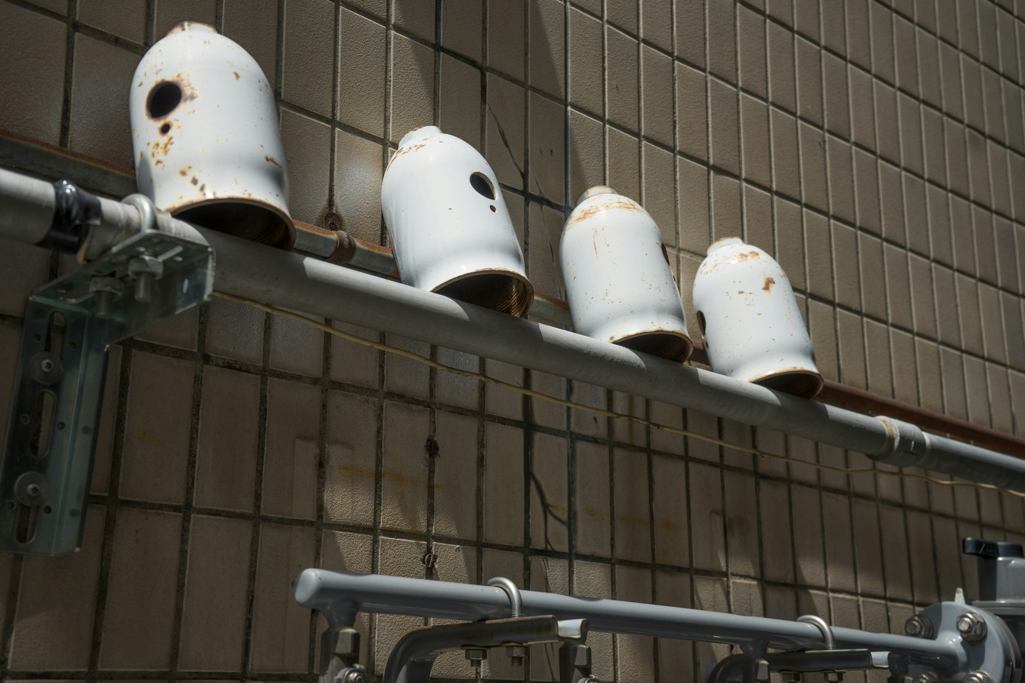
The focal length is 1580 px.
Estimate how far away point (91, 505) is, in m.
1.15
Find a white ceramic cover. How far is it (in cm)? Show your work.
Position in the image: (209, 136)
Edges: (168, 34), (258, 241)
Size in pixels = √((258 - 168)² + (241 - 34)²) = 226 px
Actual size ≈ 16.4 cm
Depth = focal length · actual size / size in pixels = 1580 · 16.4 / 226 = 114.7 cm
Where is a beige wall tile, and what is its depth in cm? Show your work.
Position in the image: (57, 603)
Edges: (35, 669), (94, 505)
Size in pixels = √((94 - 35)² + (669 - 505)²) = 174 px
Actual size ≈ 12.3 cm
Depth = focal length · actual size / size in pixels = 1580 · 12.3 / 174 = 111.7 cm
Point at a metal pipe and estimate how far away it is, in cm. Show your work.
Position in the image: (591, 609)
Edges: (294, 584), (955, 655)
Size in pixels = √((955 - 294)² + (655 - 584)²) = 665 px
Actual size ≈ 51.9 cm
Depth = focal length · actual size / size in pixels = 1580 · 51.9 / 665 = 123.3 cm
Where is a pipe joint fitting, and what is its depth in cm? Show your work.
Position in the image: (71, 218)
Edges: (59, 251), (81, 189)
Size in pixels = √((81 - 59)² + (251 - 189)²) = 66 px
Actual size ≈ 4.3 cm
Depth = focal length · actual size / size in pixels = 1580 · 4.3 / 66 = 102.9 cm
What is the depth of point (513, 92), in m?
1.53
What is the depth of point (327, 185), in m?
1.35
